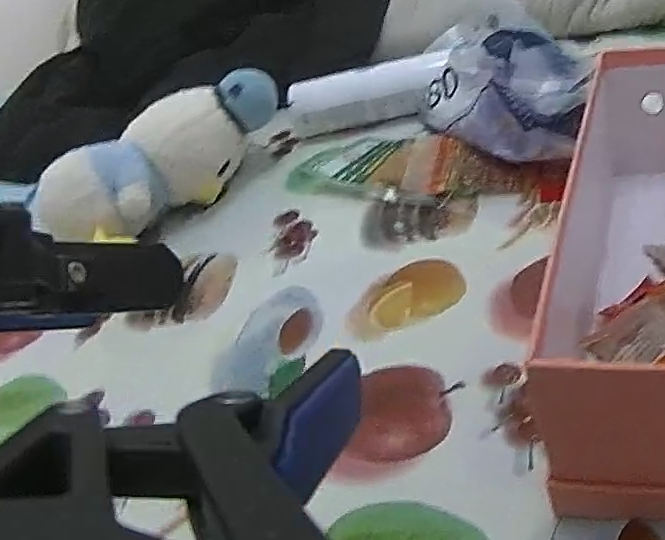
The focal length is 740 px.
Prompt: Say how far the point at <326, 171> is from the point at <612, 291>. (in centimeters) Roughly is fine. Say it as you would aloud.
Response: thirty-four centimetres

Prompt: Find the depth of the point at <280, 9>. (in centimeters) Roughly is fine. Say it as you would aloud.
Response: eighty-eight centimetres

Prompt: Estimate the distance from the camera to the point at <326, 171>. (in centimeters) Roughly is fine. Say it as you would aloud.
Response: seventy-three centimetres

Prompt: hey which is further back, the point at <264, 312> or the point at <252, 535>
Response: the point at <264, 312>

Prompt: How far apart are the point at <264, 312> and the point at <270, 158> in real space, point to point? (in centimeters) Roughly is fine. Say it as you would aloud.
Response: twenty-five centimetres

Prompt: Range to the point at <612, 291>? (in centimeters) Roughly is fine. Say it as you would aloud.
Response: forty-eight centimetres

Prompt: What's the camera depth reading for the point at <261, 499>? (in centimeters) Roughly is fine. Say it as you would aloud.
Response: eight centimetres

